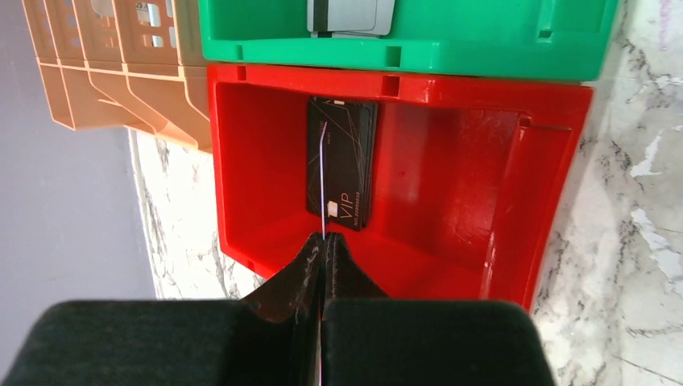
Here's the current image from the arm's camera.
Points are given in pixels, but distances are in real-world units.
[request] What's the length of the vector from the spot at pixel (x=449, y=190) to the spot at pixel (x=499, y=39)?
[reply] Around 81 mm
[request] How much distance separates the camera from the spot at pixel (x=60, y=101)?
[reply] Around 388 mm
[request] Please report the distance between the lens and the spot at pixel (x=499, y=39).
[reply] Around 164 mm
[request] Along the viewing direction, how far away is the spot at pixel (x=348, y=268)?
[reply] Around 101 mm
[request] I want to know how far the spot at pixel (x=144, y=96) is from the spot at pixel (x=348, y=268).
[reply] Around 228 mm
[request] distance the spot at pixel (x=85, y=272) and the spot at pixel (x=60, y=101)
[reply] Around 267 mm
